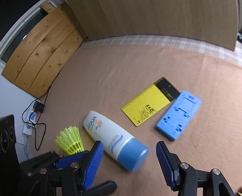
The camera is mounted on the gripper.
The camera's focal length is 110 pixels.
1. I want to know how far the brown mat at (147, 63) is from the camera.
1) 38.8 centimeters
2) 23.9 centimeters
2) 23.9 centimeters
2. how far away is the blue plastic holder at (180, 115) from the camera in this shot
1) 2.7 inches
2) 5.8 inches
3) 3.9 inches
2) 5.8 inches
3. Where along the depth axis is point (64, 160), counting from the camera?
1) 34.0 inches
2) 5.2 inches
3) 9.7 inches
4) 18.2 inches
2) 5.2 inches
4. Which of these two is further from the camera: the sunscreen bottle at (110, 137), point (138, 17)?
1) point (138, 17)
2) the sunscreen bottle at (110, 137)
1) point (138, 17)
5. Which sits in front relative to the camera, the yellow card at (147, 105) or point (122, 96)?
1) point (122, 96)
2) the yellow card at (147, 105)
2) the yellow card at (147, 105)
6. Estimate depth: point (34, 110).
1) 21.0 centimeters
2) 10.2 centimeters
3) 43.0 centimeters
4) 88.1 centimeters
3) 43.0 centimeters
